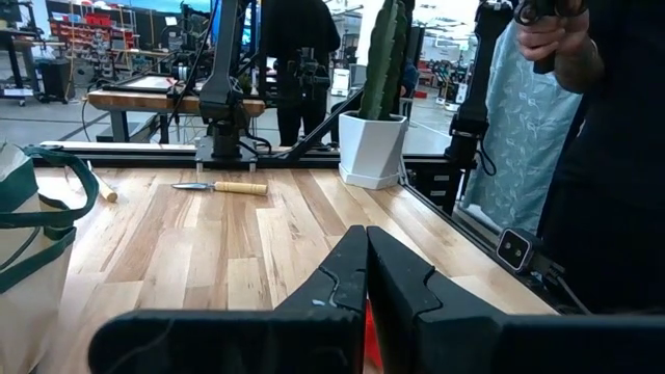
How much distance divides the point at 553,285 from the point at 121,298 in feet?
1.64

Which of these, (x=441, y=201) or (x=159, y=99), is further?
(x=159, y=99)

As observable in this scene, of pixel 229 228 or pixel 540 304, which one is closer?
pixel 540 304

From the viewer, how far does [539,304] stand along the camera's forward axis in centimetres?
39.5

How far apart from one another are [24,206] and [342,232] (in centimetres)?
36.9

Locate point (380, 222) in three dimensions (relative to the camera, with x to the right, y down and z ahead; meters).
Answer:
(0.076, 0.054, 0.554)

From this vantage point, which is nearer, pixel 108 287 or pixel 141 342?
pixel 141 342

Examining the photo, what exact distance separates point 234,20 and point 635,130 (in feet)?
2.32

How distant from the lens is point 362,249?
8.6 cm

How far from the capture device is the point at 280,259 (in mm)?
430

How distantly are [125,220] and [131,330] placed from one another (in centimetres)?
53.2

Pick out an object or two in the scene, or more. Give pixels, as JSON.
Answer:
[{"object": "person", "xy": [582, 156]}]

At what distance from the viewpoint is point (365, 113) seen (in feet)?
2.22

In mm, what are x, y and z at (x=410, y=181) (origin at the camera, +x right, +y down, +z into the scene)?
(186, -22, 823)

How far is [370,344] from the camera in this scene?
31.3 cm

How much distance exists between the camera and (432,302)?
0.06 meters

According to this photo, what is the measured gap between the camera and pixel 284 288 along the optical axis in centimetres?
37.8

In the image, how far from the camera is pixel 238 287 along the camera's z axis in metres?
0.37
